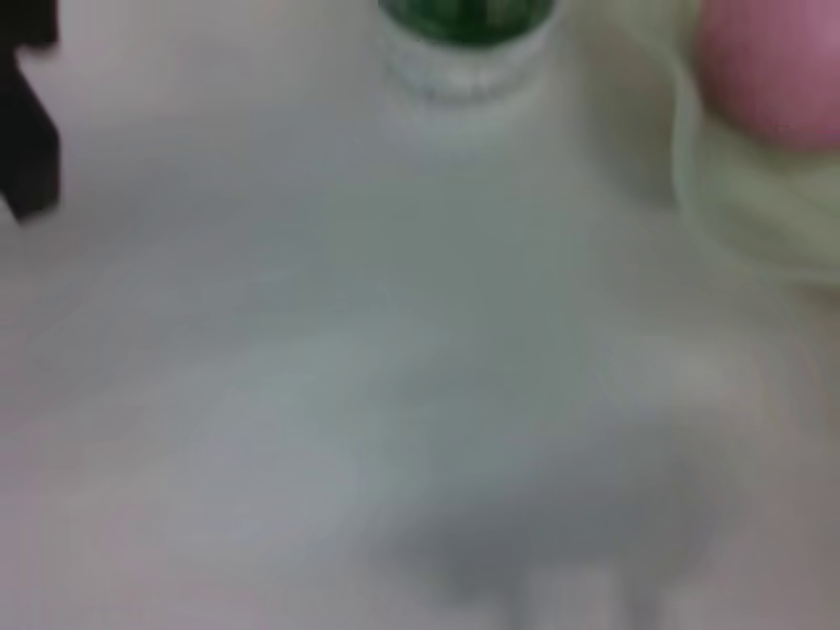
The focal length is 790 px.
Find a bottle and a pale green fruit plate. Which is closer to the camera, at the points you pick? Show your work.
Bottle: pixel (462, 40), depth ≈ 21.9 cm
Pale green fruit plate: pixel (740, 210), depth ≈ 24.9 cm
Comparison: 21.9 < 24.9
Closer to the camera: bottle
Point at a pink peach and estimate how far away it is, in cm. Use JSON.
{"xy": [773, 66], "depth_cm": 21.7}
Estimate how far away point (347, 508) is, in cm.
22.0
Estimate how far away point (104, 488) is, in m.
0.217
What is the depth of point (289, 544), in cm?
21.7
